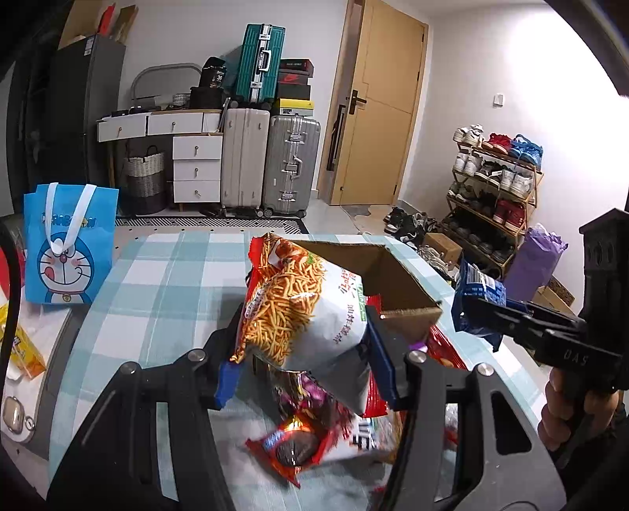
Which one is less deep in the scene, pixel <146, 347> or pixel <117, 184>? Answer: Pixel <146, 347>.
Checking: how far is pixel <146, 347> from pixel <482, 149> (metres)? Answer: 2.55m.
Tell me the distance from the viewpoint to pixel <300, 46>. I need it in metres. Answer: 1.96m.
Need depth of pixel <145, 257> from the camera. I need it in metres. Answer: 0.53m.
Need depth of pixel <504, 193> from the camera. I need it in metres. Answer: 1.54m.
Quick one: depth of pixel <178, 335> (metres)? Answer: 0.37m.
